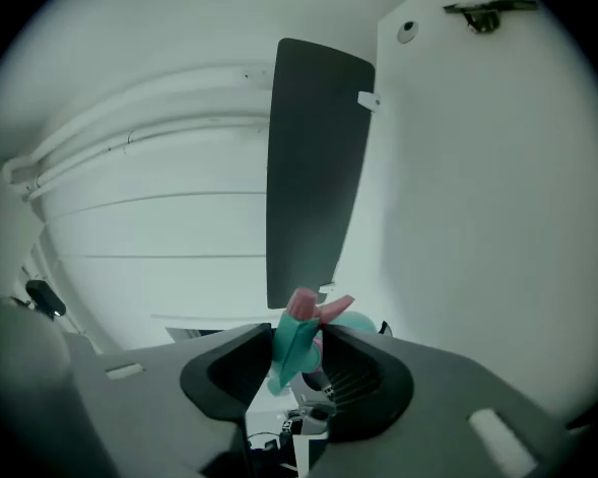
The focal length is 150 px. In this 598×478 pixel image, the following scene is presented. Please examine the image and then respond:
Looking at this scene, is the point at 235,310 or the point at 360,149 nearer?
the point at 360,149

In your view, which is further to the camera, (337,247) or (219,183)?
(219,183)

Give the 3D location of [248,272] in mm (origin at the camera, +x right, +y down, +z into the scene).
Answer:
(-255, 168, 735)

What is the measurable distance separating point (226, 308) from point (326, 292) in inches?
24.09

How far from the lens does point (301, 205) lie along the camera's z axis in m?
0.39

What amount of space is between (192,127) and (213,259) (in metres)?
0.55

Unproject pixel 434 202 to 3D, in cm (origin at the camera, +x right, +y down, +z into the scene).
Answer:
(22.5, -6.3, 20.5)

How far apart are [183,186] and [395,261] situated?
29.60 inches

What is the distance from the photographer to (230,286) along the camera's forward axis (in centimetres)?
74.4

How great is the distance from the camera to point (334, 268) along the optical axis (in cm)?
51.8

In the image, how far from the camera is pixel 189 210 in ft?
1.83

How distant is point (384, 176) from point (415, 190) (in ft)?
0.31

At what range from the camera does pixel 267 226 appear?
0.39 m

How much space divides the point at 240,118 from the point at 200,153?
8.00 inches

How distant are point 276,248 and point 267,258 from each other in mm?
42

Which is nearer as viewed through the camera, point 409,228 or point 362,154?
point 409,228

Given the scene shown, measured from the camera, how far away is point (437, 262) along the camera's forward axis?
20.1 centimetres

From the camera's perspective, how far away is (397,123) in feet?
0.81

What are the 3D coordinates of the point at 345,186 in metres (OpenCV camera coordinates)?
(0.125, -0.143, 0.392)

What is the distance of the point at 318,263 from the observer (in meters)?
0.49

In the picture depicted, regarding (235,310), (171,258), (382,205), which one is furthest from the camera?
(235,310)

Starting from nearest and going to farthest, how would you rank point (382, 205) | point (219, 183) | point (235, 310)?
point (382, 205)
point (219, 183)
point (235, 310)

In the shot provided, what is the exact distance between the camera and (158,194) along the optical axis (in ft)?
1.63
